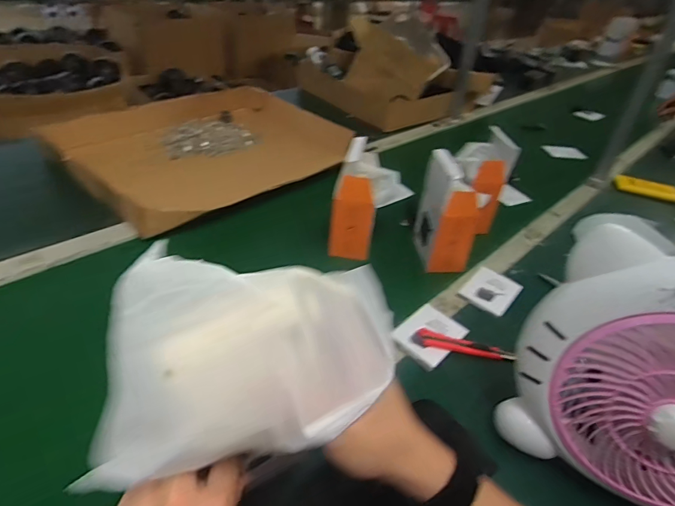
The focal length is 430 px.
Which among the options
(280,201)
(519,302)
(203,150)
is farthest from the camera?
(203,150)

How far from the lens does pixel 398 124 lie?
1213mm

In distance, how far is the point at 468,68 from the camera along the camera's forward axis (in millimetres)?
1262

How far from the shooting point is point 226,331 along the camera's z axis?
23.9 centimetres

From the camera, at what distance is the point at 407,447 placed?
261 mm

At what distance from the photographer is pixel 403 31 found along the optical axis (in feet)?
4.00

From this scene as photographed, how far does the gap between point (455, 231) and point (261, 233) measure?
394 mm

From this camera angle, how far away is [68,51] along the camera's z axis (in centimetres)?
188.2

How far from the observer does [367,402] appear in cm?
24.5

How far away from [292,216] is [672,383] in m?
0.66

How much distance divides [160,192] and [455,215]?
748 mm

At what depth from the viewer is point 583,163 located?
121.0cm

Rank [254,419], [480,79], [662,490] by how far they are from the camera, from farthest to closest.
[480,79]
[662,490]
[254,419]

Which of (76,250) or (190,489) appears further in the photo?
(76,250)

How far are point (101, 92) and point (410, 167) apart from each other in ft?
3.93

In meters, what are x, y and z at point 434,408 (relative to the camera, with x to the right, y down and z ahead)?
(0.101, 0.163, 0.445)

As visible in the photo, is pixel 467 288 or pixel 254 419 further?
pixel 467 288

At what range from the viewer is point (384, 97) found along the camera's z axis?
1.17 m

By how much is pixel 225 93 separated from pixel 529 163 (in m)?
1.03

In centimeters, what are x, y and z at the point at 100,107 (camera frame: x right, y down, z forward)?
(-89.0, -54.7, 165.1)

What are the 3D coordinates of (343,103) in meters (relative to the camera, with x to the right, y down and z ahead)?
(0.019, -0.441, 1.266)

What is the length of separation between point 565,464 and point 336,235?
0.43 meters
